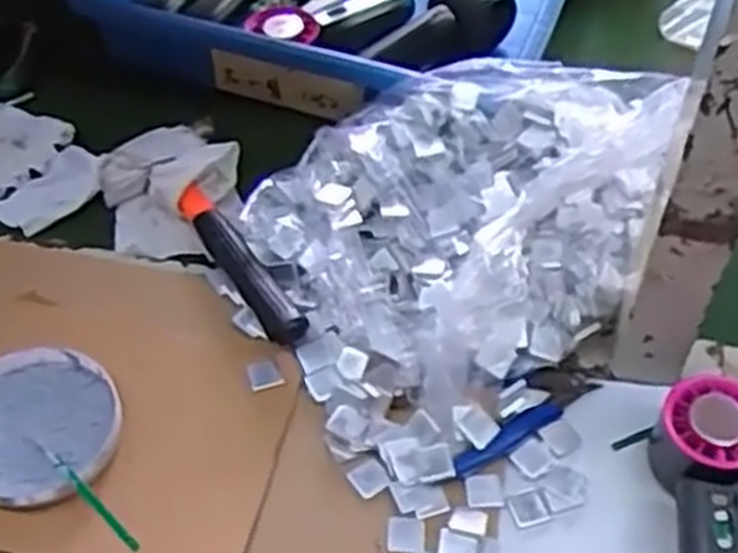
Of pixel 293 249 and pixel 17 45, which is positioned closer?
pixel 293 249

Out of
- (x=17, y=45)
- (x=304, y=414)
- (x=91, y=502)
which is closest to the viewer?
(x=91, y=502)

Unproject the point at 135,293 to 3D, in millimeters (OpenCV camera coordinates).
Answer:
(-156, 11, 648)

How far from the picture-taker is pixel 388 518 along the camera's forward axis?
556mm

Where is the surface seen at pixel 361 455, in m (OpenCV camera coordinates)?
(-0.004, 0.105, 0.577)

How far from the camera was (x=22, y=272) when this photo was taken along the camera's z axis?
26.29 inches

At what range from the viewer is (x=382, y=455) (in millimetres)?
574

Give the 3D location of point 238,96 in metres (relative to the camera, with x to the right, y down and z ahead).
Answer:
(-0.107, -0.148, 0.802)

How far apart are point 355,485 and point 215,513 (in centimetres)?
8.2

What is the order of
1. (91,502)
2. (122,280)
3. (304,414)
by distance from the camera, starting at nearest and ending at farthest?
1. (91,502)
2. (304,414)
3. (122,280)

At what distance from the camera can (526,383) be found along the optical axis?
0.597m

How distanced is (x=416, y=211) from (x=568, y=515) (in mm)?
218

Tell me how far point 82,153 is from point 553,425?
0.415 metres

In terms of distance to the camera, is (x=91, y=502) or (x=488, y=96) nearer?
(x=91, y=502)

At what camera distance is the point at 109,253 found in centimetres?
68.1

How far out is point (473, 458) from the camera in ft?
1.868

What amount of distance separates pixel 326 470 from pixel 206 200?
22.8 cm

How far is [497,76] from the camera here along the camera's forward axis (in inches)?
26.27

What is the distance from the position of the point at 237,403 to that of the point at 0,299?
184 mm

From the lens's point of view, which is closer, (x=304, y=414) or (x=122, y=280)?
(x=304, y=414)

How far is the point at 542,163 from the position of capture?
2.107 feet

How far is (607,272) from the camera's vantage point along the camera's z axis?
608 mm

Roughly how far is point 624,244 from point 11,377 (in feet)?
1.309
